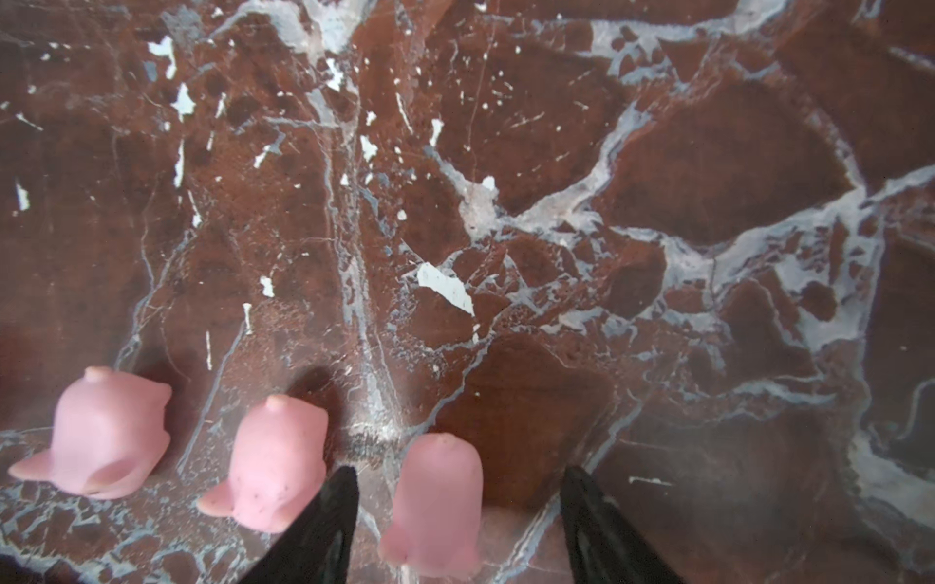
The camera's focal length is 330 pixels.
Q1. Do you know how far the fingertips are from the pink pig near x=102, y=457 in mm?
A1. ~126 mm

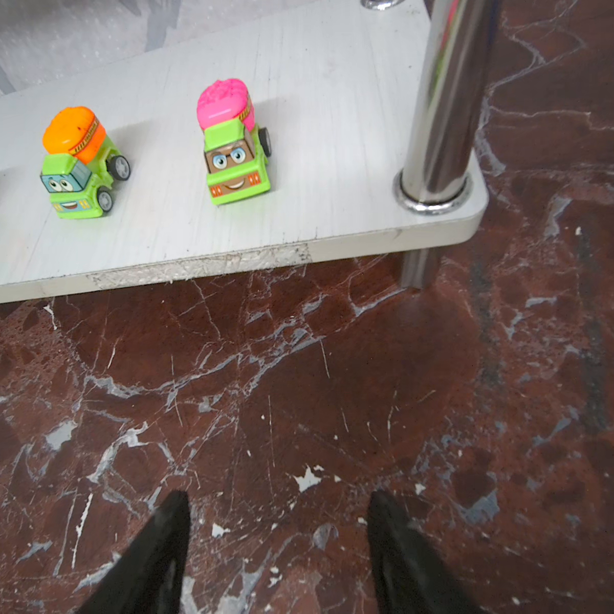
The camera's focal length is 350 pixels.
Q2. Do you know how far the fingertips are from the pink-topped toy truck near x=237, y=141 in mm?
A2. ~132 mm

